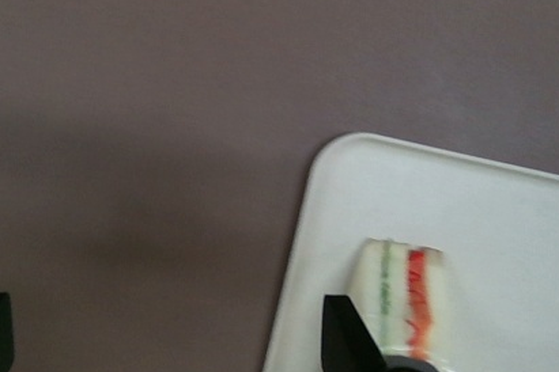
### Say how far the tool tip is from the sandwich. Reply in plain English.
The fingertips are 0.206 metres from the sandwich.

